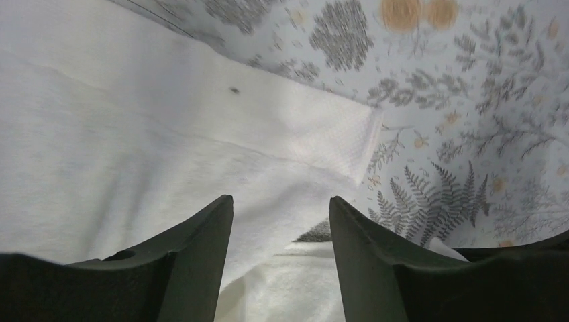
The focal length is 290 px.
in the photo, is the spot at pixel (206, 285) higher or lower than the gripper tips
The spot at pixel (206, 285) is lower in the photo.
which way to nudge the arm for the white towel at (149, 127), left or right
Going by the photo, left.
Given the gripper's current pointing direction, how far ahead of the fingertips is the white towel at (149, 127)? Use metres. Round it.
Something like 0.11 m.
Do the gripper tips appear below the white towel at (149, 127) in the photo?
Yes.
